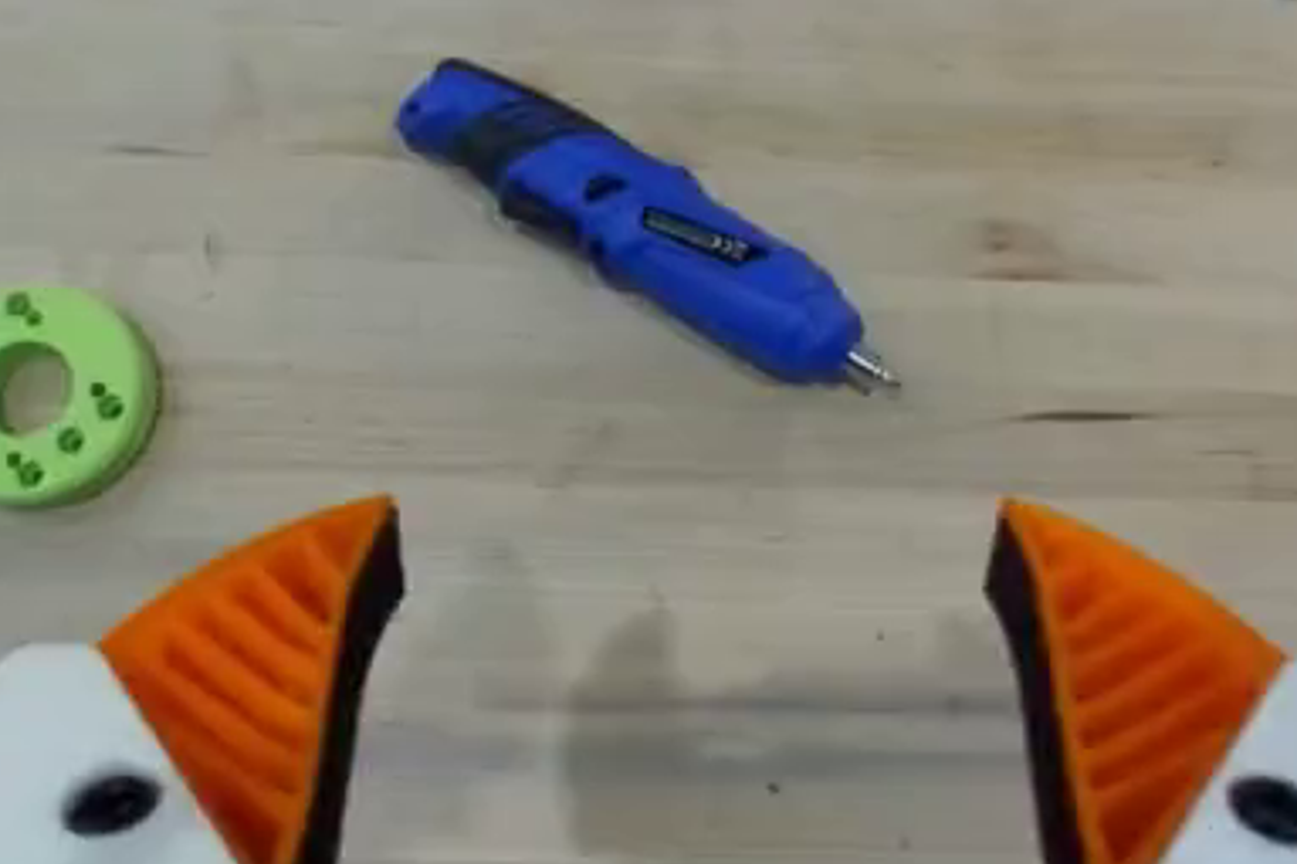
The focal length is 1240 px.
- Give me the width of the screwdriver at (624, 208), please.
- 2.1 inches.
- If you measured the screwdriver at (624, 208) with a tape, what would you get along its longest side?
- 8.7 inches.
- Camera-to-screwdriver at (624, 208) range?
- 18.9 inches.
